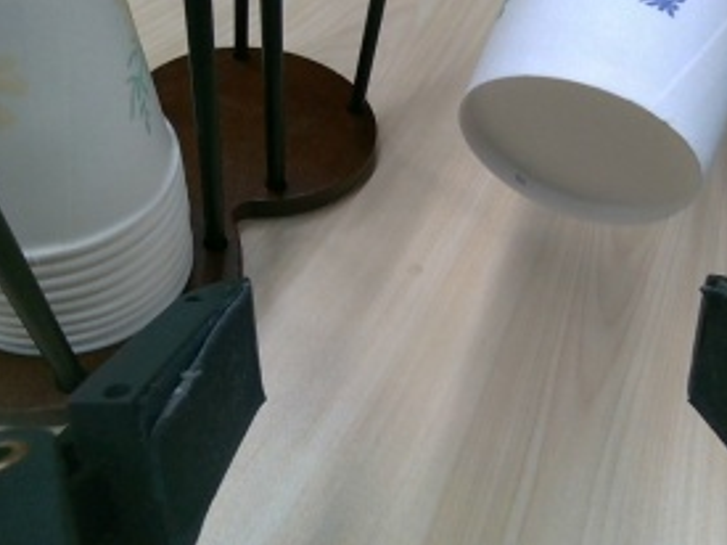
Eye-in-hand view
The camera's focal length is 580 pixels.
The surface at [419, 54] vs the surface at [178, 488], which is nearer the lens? For the surface at [419, 54] versus the surface at [178, 488], closer to the camera is the surface at [178, 488].
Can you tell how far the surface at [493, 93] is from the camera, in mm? The estimated depth of the surface at [493, 93] from the camera is 114 mm.
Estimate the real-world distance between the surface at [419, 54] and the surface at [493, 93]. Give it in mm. The vector from the surface at [419, 54] to the surface at [493, 93] has a length of 236 mm.
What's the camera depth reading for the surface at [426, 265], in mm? The distance between the lens and the surface at [426, 265] is 233 mm.
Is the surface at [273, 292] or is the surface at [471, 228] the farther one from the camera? As for the surface at [273, 292] and the surface at [471, 228], the farther away is the surface at [471, 228].
